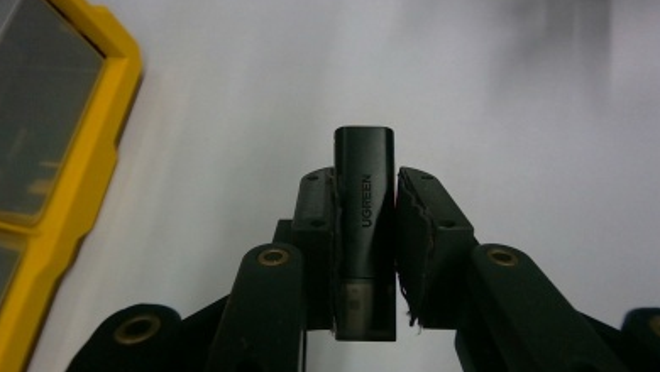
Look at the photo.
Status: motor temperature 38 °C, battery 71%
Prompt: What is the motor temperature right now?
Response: The motor temperature is 38 °C.

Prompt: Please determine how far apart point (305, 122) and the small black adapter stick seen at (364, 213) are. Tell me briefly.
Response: About 0.154 m apart.

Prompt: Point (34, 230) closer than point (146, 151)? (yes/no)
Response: Yes.

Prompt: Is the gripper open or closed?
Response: Mostly closed, around a small item.

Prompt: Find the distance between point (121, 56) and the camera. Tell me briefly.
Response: Close to 0.237 m.

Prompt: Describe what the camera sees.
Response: A black two-fingered gripper is at the bottom of the view, with a small dark stick-shaped item marked UGREEN between its fingers. Behind it is a plain pale surface. On the left is part of a yellow-framed object with dark, see-through-looking panels.

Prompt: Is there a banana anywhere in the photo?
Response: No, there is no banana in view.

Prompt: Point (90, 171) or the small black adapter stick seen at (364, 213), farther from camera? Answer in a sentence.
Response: That's point (90, 171).

